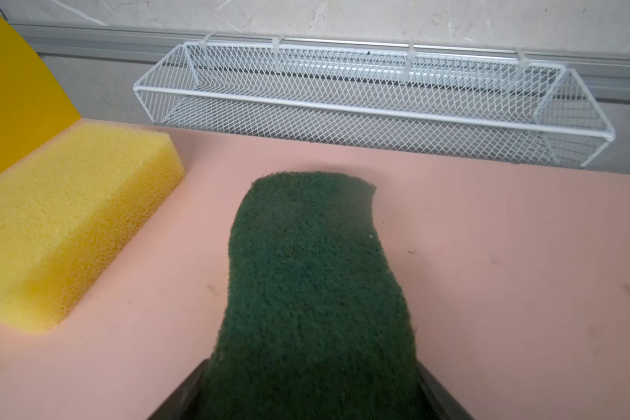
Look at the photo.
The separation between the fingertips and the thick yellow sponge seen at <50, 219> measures 13 cm.
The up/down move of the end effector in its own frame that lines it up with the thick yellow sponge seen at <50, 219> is 4 cm up.
